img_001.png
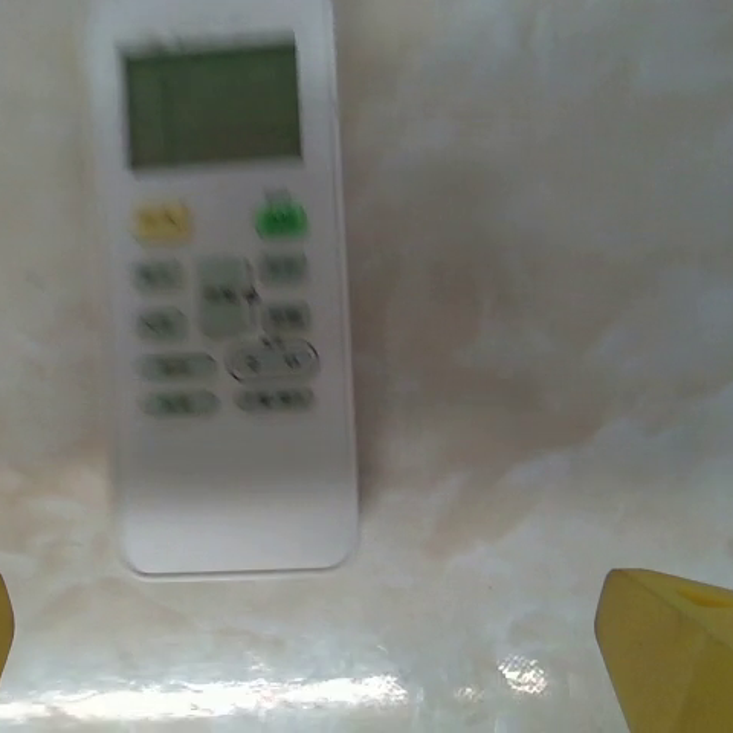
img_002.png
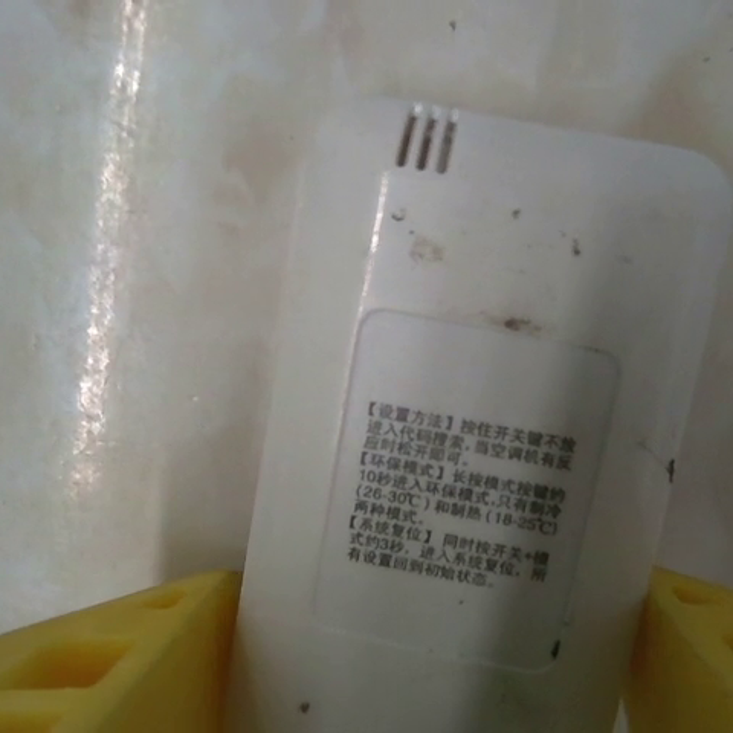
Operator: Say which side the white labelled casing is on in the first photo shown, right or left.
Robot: left
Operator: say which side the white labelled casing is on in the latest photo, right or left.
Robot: right
